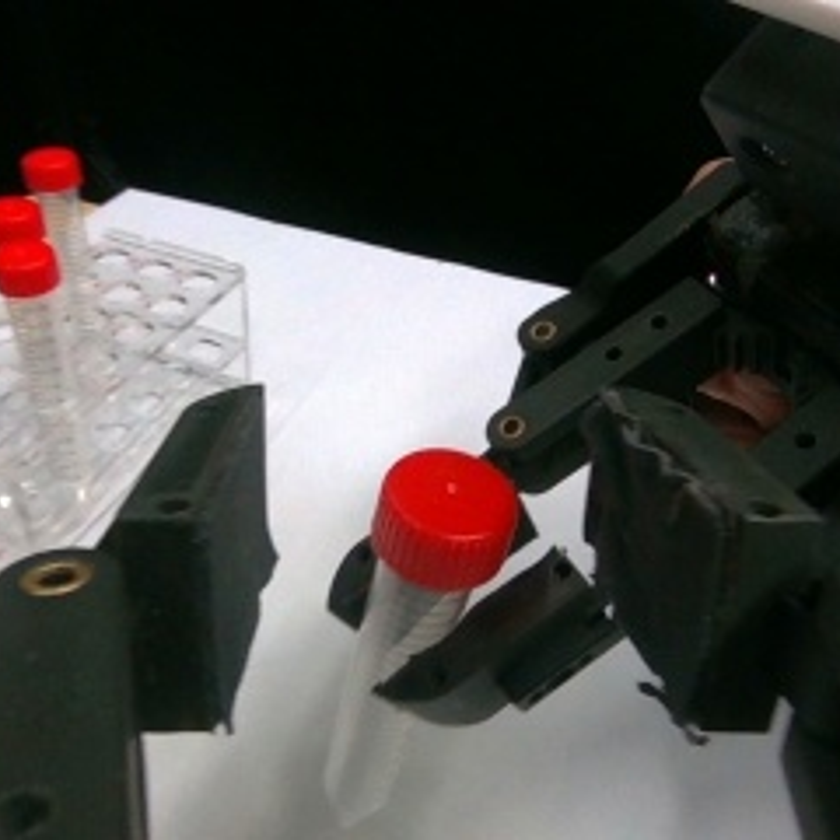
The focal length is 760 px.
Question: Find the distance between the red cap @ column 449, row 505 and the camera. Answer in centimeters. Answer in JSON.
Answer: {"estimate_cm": 11.5}

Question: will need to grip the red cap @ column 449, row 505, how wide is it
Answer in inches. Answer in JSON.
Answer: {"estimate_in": 0.8}

